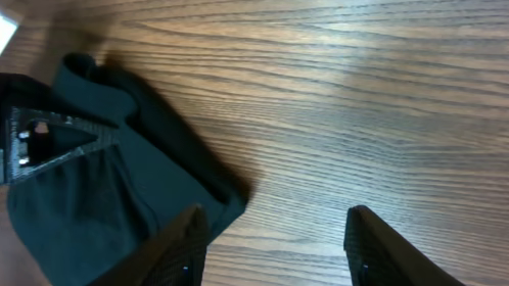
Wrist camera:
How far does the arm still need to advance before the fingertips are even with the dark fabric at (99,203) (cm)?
approximately 16.9cm
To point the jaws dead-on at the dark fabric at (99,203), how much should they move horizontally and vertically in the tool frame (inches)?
left by 6.5in and down by 5.7in
